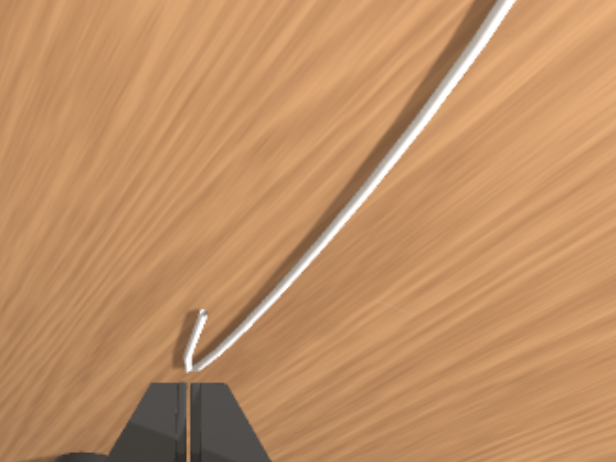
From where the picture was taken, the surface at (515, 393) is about 313 mm away.
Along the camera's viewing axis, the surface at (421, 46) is 198 mm out.
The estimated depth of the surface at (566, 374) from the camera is 300 mm.
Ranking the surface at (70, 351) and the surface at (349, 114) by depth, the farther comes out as the surface at (70, 351).
